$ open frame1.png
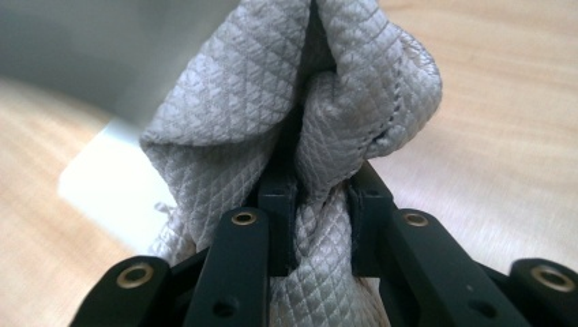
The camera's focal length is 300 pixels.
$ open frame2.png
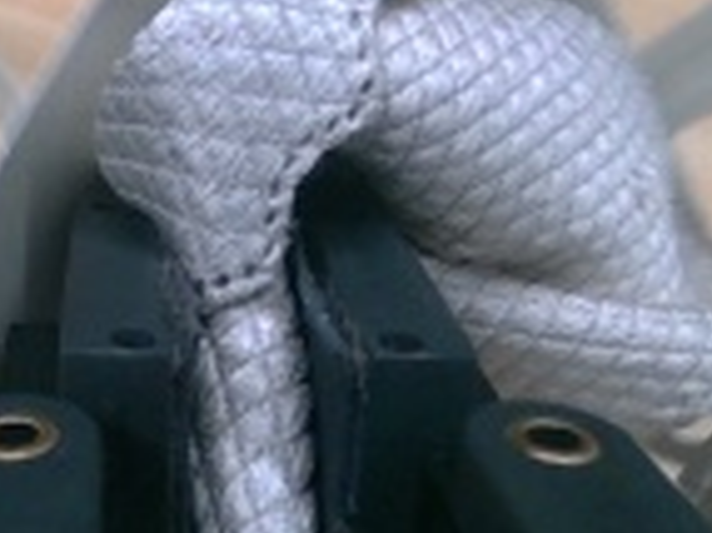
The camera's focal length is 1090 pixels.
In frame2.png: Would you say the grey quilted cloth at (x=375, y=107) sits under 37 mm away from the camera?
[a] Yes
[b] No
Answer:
b
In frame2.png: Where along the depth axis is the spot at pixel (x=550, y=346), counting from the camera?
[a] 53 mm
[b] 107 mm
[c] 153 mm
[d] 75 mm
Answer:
b
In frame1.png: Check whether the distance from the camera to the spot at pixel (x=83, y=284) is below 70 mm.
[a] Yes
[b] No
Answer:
b
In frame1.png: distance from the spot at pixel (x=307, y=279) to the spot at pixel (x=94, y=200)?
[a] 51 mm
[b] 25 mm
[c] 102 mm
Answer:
c
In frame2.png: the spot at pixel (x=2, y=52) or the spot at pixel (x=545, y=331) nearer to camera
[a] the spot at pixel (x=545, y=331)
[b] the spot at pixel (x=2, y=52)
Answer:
a
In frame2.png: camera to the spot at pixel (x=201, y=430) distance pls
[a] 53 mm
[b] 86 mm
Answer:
b
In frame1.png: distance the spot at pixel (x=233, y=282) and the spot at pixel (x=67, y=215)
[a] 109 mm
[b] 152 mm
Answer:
a
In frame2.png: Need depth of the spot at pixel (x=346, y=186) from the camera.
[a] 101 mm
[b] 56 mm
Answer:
a
